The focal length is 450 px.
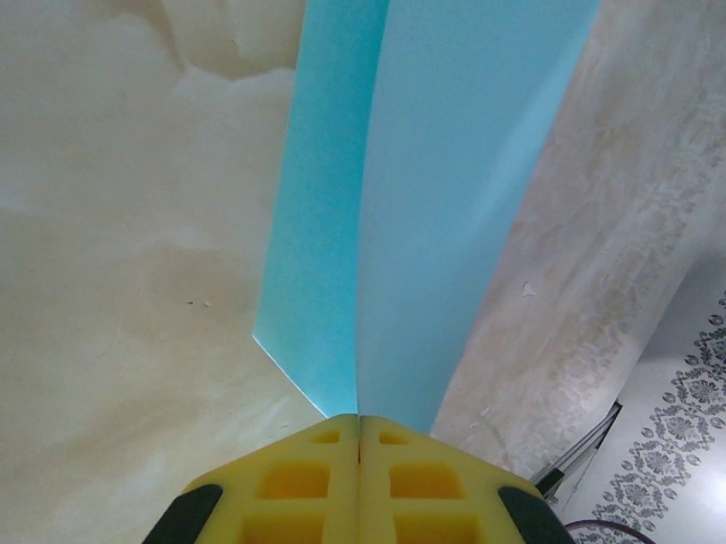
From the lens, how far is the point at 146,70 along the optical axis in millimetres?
62

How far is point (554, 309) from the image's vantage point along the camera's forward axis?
23.2 centimetres

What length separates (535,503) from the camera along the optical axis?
0.060 metres

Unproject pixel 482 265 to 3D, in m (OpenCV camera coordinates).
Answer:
(0.043, -0.003, 0.149)

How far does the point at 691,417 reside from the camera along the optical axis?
22.57 inches

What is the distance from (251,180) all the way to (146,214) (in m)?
0.019

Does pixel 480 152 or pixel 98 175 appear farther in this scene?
pixel 480 152

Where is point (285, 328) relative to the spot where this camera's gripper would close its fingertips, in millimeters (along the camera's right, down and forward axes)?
(-17, -22, 7)

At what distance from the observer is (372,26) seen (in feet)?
0.263

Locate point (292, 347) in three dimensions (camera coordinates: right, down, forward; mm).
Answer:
(-15, 17, 105)

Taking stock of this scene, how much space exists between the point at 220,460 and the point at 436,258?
0.077m

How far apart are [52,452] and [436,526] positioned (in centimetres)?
6.6

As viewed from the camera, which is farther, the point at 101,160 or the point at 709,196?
the point at 709,196

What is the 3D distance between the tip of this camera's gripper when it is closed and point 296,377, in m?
0.025

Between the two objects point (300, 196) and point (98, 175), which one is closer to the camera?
point (98, 175)

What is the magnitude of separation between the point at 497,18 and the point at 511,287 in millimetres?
106

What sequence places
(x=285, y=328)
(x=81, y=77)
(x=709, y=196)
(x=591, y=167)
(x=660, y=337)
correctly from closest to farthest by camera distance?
(x=81, y=77), (x=285, y=328), (x=591, y=167), (x=709, y=196), (x=660, y=337)

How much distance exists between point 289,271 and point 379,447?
39mm

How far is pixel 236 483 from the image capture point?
0.065 metres

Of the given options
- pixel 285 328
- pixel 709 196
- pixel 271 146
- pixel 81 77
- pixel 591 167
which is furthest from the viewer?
pixel 709 196

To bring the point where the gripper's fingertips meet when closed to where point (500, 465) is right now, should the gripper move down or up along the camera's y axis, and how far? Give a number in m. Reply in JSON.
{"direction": "down", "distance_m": 0.094}

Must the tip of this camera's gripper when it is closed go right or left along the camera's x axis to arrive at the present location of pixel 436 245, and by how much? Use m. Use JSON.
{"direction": "right", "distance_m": 0.021}

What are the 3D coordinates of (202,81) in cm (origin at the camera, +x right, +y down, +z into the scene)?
(-2.3, -3.0, 6.8)

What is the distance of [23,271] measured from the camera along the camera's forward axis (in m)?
0.062

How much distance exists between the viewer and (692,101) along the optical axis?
239 mm

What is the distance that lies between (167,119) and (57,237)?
23mm

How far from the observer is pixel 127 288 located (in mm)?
74
